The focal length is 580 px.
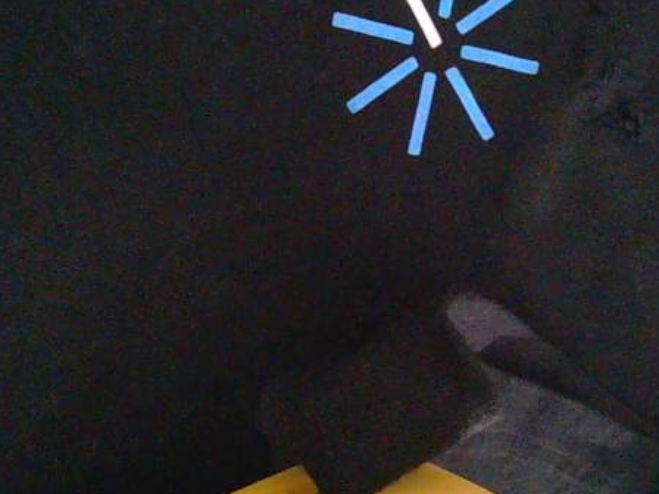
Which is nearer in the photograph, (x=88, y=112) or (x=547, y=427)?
(x=88, y=112)

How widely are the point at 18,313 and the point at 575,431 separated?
0.501 feet

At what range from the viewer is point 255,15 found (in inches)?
5.37

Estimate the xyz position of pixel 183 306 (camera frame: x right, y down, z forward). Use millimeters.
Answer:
(-37, 15, 148)

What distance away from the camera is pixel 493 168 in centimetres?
15.1

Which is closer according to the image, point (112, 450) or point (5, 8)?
point (5, 8)

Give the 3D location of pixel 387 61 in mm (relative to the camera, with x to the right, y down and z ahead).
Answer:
(14, -46, 142)

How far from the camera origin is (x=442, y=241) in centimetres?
15.3

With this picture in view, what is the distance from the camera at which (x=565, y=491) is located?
0.538 ft

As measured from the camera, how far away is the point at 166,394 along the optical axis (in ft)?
0.50

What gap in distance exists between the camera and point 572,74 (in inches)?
5.88

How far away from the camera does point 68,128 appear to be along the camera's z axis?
0.445 feet

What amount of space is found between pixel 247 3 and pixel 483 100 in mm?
62

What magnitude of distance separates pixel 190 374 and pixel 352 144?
7.3 centimetres

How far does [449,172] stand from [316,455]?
0.09 meters

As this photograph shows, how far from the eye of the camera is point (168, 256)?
14.5 centimetres

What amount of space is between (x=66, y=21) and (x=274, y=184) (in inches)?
2.34

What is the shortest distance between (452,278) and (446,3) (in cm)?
7.0

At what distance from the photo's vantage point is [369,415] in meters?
0.08

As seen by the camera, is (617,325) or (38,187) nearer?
(38,187)

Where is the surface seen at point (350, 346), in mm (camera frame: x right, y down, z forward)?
(6, 27, 156)
